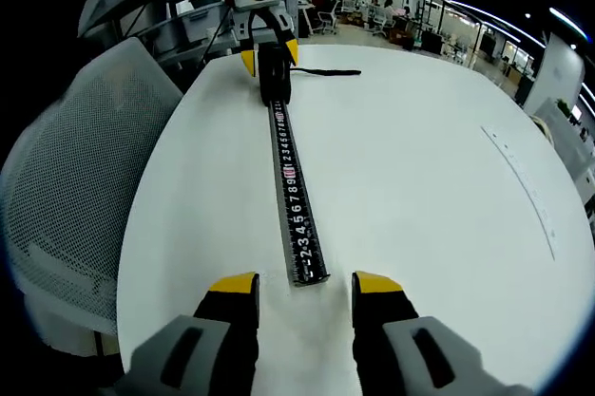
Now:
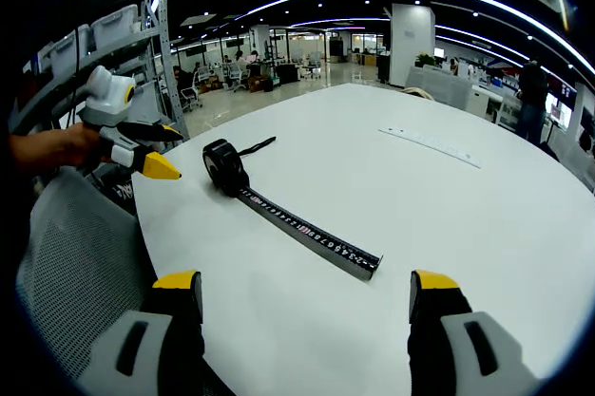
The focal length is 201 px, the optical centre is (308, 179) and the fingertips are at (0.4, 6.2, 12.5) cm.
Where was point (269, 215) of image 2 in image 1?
[275, 137]
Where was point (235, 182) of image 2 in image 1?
[273, 90]
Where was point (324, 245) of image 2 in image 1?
[288, 204]
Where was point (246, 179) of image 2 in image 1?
[287, 93]
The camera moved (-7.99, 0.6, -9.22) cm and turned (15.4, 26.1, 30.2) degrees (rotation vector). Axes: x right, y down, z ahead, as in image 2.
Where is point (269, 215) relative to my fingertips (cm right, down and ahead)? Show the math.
In image 1: (275, 137)
Lens distortion: small
With the camera's turn undone = (275, 137) rotated by (-15.4, -26.1, -30.2) degrees = (164, 242)
Disparity in x = 164 - 269 = -105 px
Pixels from centre = 164 - 308 = -144 px
Depth = (focal length · move right - pixels from centre · move ahead) / disparity = (201 · (-7.99) - (-144) · (-9.22)) / (-105) = (-1605.99 - 1327.68) / (-105) = -2933.67 / (-105) = 27.9 cm
Right of the camera = (x - centre x) · depth / focal length = (269 - 308) · 27.9 / 201 = -5.4 cm
Down from the camera = (y - centre y) · depth / focal length = (215 - 179) · 27.9 / 201 = 5.0 cm
From the fingertips = (right, down, depth) - fingertips = (-5.4, 5.0, 27.9) - (0.4, 6.2, 12.5) = (-5.8, -1.2, 15.4) cm
Is that point where the fingertips would close? no
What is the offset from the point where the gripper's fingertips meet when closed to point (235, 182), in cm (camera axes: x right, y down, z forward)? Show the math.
In image 1: (273, 90)
Lens distortion: small
With the camera's turn undone = (273, 90) rotated by (-15.4, -26.1, -30.2) degrees = (136, 194)
Disparity in x = 136 - 235 = -99 px
Pixels from centre = 136 - 308 = -172 px
Depth = (focal length · move right - pixels from centre · move ahead) / disparity = (201 · (-7.99) - (-172) · (-9.22)) / (-99) = (-1605.99 - 1585.84) / (-99) = -3191.83 / (-99) = 32.2 cm
Right of the camera ≈ -12.3 cm
Down from the camera ≈ 0.5 cm
From the fingertips = (right, down, depth) - fingertips = (-12.3, 0.5, 32.2) - (0.4, 6.2, 12.5) = (-12.7, -5.7, 19.7) cm
Is that point where the fingertips would close? no
